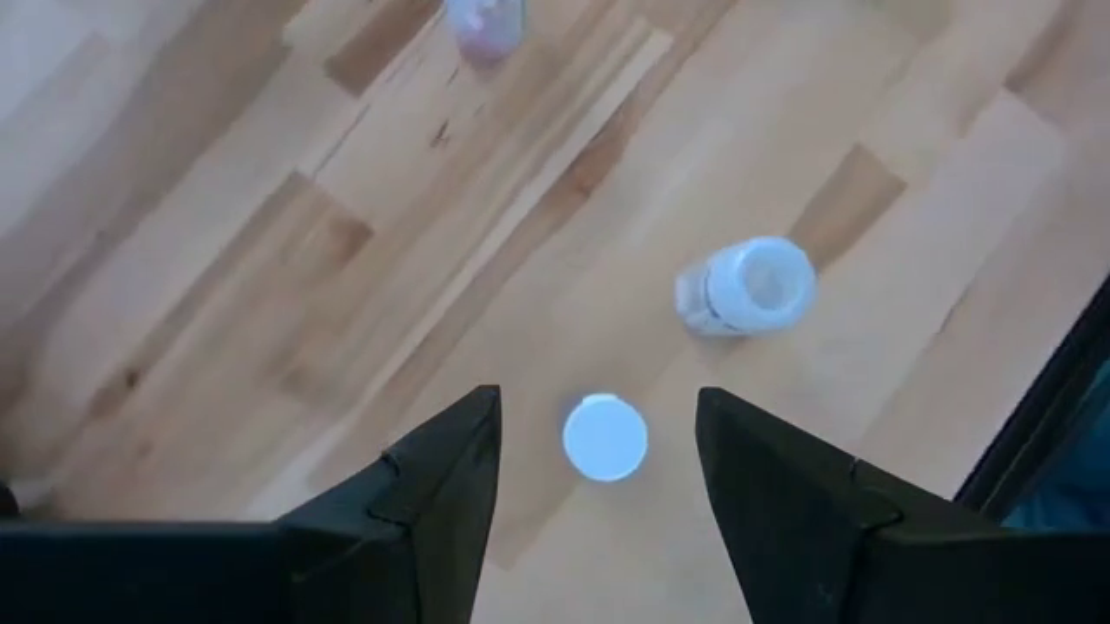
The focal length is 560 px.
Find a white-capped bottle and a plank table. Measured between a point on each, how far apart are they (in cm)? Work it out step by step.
White-capped bottle: at (606, 437), depth ~ 18.6 cm
Plank table: at (208, 260), depth ~ 23.6 cm
Gap across the image ~ 17.6 cm
Depth gap = 23.6 - 18.6 = 5.0 cm
Straight-line distance = sqrt(gap across the image**2 + depth gap**2) = sqrt(17.6**2 + 5.0**2) = 18.3 cm
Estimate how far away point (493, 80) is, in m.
0.248
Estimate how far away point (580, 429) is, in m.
0.186
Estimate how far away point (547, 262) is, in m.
0.247
